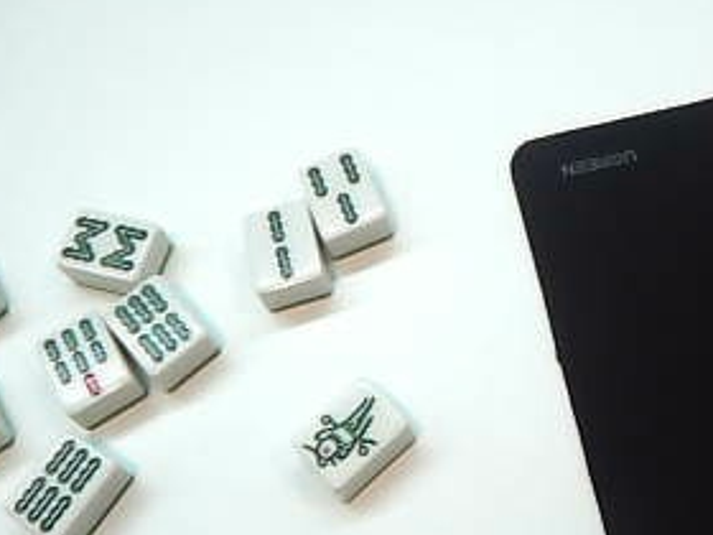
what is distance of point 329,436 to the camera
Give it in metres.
0.494 metres

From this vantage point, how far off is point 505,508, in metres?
0.486 metres

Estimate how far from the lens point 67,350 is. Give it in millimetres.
539 millimetres

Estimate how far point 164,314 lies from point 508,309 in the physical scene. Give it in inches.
6.2 inches

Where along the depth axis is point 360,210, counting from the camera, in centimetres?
54.0 centimetres

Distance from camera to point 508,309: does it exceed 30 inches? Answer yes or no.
No

